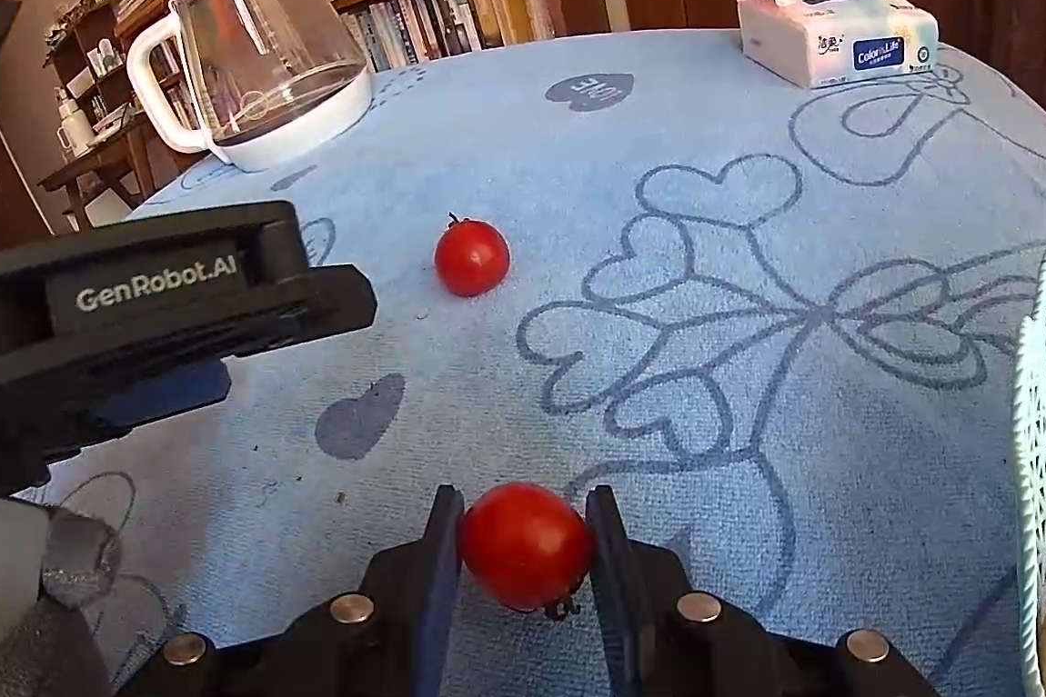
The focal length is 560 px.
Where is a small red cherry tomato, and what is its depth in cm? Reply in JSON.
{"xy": [523, 541], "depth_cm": 10.5}
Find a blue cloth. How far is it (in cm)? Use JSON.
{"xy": [765, 295], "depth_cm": 17.9}
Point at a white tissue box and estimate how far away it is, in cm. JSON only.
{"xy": [826, 24], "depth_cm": 26.2}
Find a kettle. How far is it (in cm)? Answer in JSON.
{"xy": [276, 74], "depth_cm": 37.6}
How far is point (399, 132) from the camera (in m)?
0.366
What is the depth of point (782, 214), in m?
0.207
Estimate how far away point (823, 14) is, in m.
0.265
